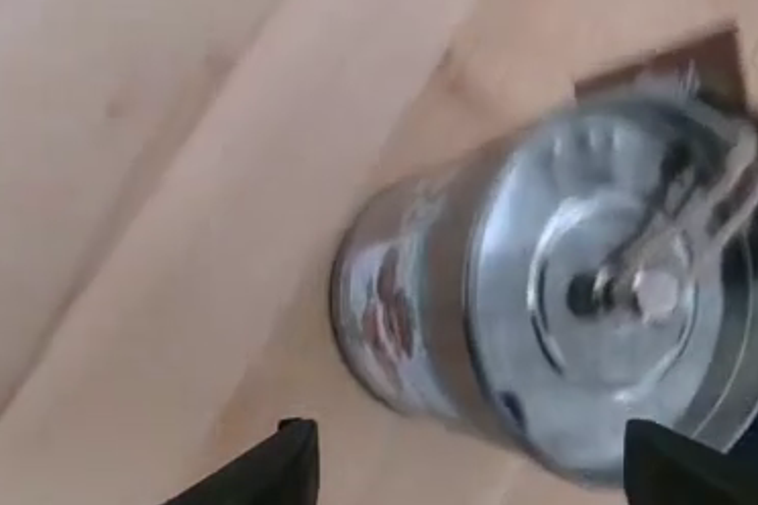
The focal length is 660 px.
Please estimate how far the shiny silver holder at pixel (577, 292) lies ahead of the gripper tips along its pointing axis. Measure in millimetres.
20 millimetres forward.
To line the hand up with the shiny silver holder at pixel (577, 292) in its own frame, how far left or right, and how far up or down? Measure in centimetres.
It's 1.9 centimetres to the right and 2.2 centimetres up in the gripper's frame.
